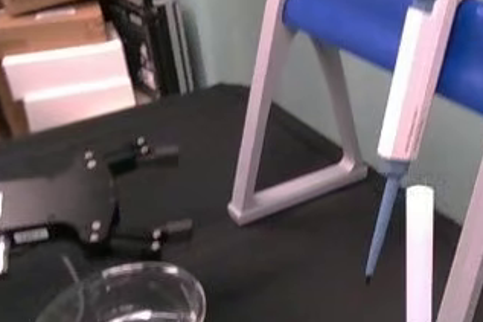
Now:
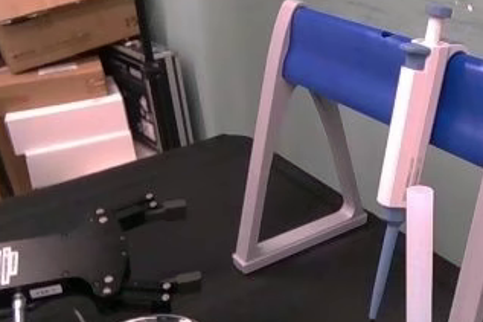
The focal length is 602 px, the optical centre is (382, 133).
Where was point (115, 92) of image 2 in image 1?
[114, 38]
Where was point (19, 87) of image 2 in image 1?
[16, 30]
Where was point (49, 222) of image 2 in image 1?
[41, 166]
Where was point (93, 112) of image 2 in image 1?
[92, 58]
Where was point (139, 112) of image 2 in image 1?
[139, 60]
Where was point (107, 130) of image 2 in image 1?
[106, 77]
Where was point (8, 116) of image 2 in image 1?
[5, 60]
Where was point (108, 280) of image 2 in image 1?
[96, 226]
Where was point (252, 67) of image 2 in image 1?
[254, 16]
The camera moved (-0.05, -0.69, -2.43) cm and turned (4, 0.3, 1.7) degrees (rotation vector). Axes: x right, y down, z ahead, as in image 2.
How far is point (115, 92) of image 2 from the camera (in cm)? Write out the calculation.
Match in image 1: (114, 38)
Lens distortion: small
With the camera's turn undone = (114, 38) rotated by (-4, -0.3, -1.7) degrees = (110, 88)
Shift in x = 110 - 115 = -5 px, too small to triangulate
Depth ≈ 172.1 cm
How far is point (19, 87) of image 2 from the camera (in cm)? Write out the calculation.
Match in image 1: (16, 30)
Lens distortion: small
With the camera's turn undone = (16, 30) rotated by (-4, -0.3, -1.7) degrees = (13, 83)
Shift in x = 13 - 19 = -6 px, too small to triangulate
Depth ≈ 159.4 cm
